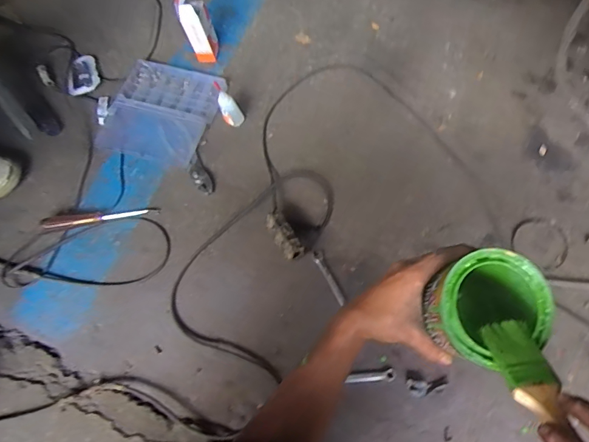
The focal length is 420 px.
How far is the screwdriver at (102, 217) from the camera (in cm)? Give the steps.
Opposite edges: (39, 225), (159, 211)
Actual size parallel to the image plane ≈ 22.8 cm
Size in the image = √((159 - 39)² + (225 - 211)²) = 121 px
Distance from the camera = focal length × actual size / size in the image = 420 × 22.8 / 121 = 79.1 cm
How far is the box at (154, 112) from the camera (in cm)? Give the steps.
Opposite edges: (114, 96), (213, 120)
Actual size parallel to the image plane ≈ 20.7 cm
Size in the image = √((213 - 114)² + (120 - 96)²) = 102 px
Distance from the camera = focal length × actual size / size in the image = 420 × 20.7 / 102 = 85.2 cm
